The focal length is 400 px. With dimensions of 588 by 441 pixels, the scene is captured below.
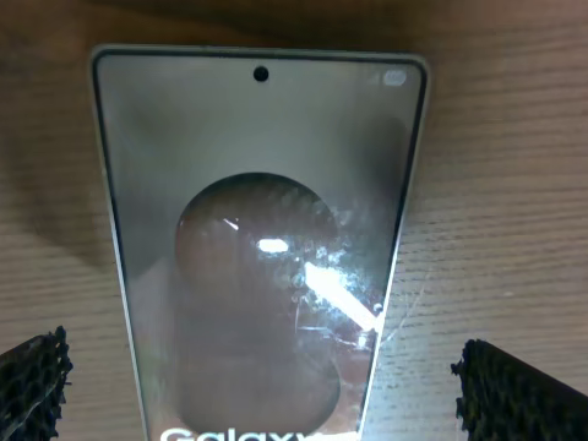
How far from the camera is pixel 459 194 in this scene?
0.385 ft

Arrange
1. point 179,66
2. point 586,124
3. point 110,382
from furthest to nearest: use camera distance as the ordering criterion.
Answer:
point 110,382 > point 586,124 > point 179,66

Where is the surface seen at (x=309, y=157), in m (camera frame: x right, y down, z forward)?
(0.004, -0.015, 0.098)

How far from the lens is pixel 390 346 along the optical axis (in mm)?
140

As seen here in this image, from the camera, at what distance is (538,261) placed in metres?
0.131

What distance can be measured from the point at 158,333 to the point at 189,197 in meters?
0.045

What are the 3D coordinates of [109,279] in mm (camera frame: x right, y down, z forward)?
(-56, 18, 118)

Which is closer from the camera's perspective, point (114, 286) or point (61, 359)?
point (61, 359)

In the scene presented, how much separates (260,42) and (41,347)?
0.281ft

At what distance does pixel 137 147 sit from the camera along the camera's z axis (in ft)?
0.306

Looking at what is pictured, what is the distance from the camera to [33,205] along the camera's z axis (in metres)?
0.105

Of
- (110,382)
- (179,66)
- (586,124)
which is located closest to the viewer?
(179,66)

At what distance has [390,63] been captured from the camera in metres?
0.090

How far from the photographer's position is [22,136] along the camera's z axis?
9.7 cm

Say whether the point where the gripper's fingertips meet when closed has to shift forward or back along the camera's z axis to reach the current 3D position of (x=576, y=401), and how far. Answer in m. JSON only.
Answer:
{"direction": "back", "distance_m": 0.028}

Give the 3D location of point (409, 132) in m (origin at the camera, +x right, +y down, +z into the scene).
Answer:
(0.028, -0.021, 0.097)

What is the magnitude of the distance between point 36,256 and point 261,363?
75 mm

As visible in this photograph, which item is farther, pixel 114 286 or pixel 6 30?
pixel 114 286

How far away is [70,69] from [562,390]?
121mm

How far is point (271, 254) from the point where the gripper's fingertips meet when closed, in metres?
0.028

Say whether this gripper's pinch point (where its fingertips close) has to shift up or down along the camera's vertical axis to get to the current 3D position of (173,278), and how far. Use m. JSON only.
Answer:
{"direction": "up", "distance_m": 0.018}

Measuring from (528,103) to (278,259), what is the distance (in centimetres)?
7.8

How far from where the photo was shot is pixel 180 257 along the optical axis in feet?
0.347

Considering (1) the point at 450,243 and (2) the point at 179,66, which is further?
(1) the point at 450,243

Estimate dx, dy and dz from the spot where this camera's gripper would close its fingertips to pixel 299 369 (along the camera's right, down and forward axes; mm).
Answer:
(8, 13, 31)

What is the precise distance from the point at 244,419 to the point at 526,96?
0.424ft

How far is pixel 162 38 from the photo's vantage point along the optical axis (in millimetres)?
92
